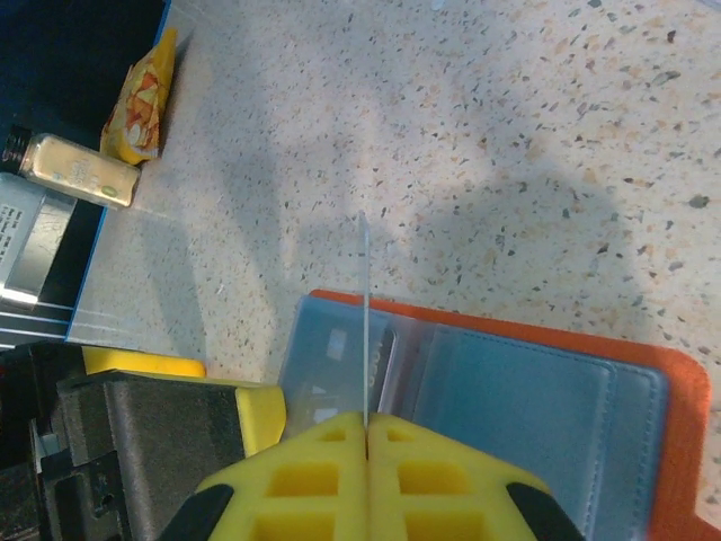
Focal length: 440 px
[request] Which is closer to where the photo was taken from, point (83,488) or point (183,301)? Answer in JSON.
[reply] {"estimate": "point (83,488)"}
[request] Work out how far point (231,219) is from the camera's viewpoint. Use cm. Answer in JSON.
[reply] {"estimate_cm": 27.6}
[request] Give me the direct distance from point (183,301) to point (166,448). Use cm. Answer in JSON.
[reply] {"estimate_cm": 18.8}
[request] the depth at point (166,448) in cm? Answer in JSON.
[reply] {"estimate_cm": 12.3}
